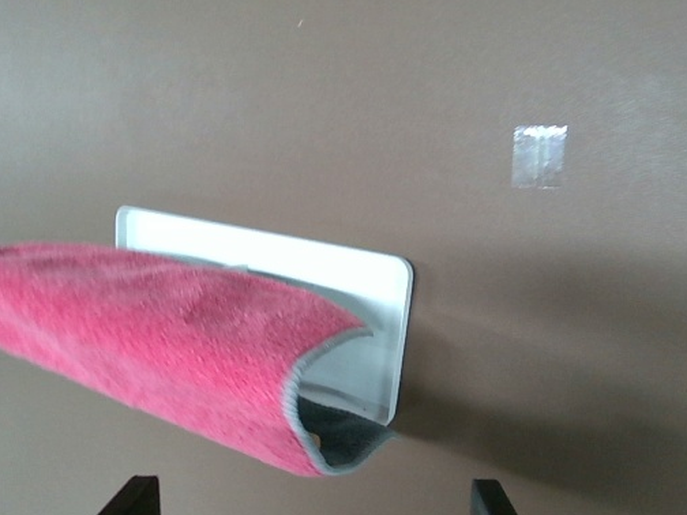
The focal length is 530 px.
Which sits closer to the camera, pixel <188, 397> or pixel <310, 87>, in this frame?

Pixel <188, 397>.

Give me the depth of the small white tray at <380, 314>. In cm, please.

30.3 cm.

Could you estimate how far pixel <86, 493> is from the camera? In cm, please.

46.6 cm.

Report the depth value at pixel <405, 23>. In cm, please.

28.5 cm.

If you measured straight from the small white tray at <380, 314> to pixel <86, 493> with a ruler, what would you get? In cm, please.

35.3 cm.

